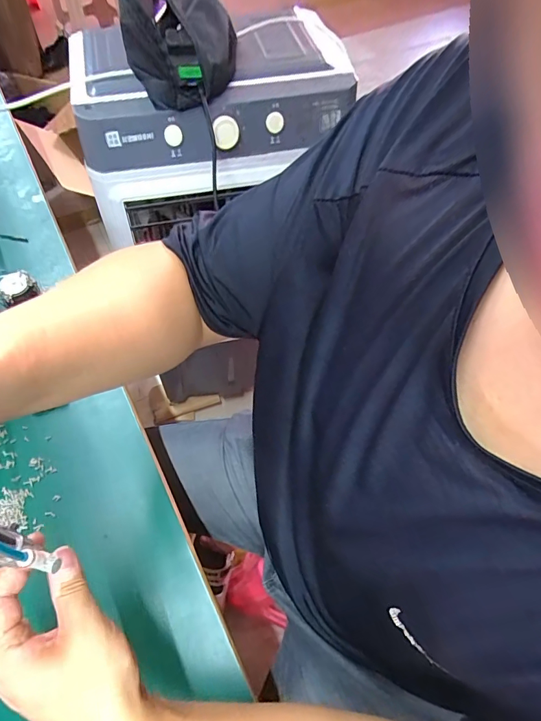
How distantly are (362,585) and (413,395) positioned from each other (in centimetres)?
16.3

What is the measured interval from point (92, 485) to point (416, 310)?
1.315 ft

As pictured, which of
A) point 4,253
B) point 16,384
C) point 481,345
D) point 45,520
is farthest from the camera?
point 4,253

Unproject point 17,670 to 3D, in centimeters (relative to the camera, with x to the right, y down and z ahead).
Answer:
(-15.3, 18.7, 21.6)

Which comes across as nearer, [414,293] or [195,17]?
[414,293]

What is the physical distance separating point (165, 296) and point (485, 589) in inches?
10.54

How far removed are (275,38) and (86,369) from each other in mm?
691

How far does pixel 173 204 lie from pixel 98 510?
49.0 centimetres

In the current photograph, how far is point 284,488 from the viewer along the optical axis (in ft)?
1.296

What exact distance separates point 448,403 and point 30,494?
17.02 inches

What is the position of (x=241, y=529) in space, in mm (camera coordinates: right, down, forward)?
(-46, 256, 594)

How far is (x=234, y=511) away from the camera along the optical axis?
0.590m

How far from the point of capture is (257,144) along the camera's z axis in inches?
25.51

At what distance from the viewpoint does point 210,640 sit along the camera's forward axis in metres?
0.366

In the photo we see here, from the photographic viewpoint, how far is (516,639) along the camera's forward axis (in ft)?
0.657

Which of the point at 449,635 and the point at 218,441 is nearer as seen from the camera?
the point at 449,635

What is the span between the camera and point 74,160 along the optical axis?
1.433 metres

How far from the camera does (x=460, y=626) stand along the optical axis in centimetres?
22.6

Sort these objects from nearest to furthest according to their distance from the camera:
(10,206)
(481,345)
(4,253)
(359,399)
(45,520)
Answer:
(481,345) < (359,399) < (45,520) < (4,253) < (10,206)

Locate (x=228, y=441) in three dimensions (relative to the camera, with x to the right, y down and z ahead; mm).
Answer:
(-66, 124, 605)

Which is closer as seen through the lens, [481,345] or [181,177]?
[481,345]

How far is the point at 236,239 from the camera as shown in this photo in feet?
1.048

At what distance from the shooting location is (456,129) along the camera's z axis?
0.238m
